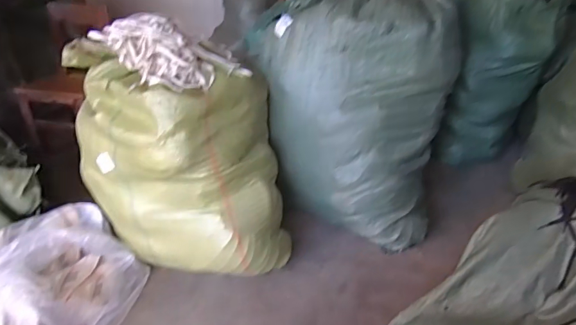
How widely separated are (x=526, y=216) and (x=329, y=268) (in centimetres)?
60.4

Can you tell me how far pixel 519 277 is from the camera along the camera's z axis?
0.862 meters

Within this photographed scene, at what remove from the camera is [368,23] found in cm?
110.6

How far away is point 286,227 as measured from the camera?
1365mm

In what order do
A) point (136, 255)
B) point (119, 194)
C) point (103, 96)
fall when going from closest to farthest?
point (103, 96)
point (119, 194)
point (136, 255)

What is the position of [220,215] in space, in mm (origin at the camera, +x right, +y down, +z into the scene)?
(-178, 142, 1066)

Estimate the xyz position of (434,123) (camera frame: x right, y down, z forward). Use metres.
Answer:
(0.483, -0.129, 1.264)

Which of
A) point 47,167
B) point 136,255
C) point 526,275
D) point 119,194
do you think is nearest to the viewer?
point 526,275

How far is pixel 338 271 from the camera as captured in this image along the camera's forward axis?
1242 mm

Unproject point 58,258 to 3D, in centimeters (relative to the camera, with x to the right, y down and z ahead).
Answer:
(-64.1, 27.0, 114.5)

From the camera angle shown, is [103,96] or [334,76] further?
[334,76]

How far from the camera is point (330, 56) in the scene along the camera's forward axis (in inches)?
45.67

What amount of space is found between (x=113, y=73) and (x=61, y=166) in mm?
871

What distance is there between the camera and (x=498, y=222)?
3.043 feet

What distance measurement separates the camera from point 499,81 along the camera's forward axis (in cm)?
168.7

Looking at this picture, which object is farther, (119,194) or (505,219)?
(119,194)

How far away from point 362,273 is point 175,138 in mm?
710

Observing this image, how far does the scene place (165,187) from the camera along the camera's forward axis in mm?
1041

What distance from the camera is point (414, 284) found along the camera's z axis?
3.778 ft

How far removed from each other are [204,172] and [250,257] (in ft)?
0.930

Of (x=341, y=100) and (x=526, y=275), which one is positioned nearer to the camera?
(x=526, y=275)

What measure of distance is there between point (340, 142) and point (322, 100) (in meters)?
0.141

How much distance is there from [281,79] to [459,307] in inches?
31.58
